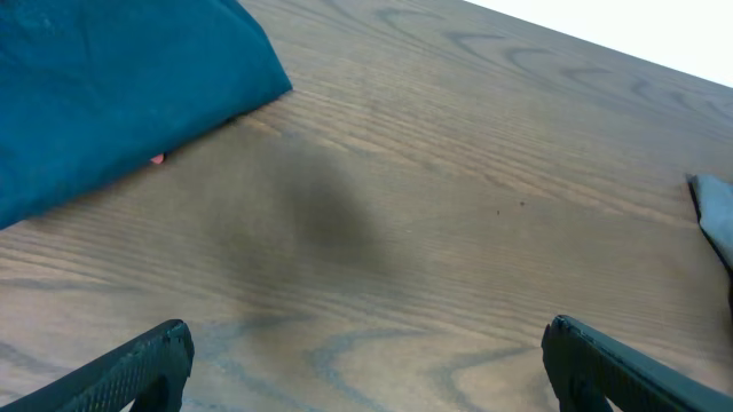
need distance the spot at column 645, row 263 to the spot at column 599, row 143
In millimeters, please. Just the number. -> 177
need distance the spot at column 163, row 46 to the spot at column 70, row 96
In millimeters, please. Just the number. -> 85
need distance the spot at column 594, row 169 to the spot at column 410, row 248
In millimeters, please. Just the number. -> 305
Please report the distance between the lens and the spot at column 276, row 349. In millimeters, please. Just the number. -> 306
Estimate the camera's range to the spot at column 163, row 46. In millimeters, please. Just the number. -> 318
